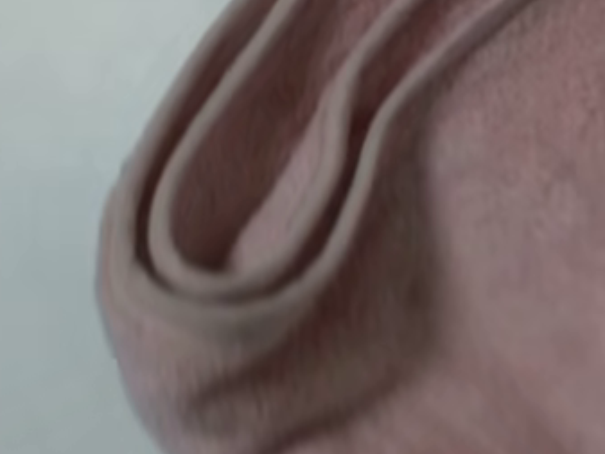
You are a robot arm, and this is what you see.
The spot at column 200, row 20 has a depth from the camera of 28.0 cm.
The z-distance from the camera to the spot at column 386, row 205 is 25.7 cm.
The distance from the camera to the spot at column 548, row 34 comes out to 25.3 cm.
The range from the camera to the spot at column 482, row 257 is 25.3 cm.
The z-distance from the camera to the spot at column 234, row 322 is 25.2 cm.
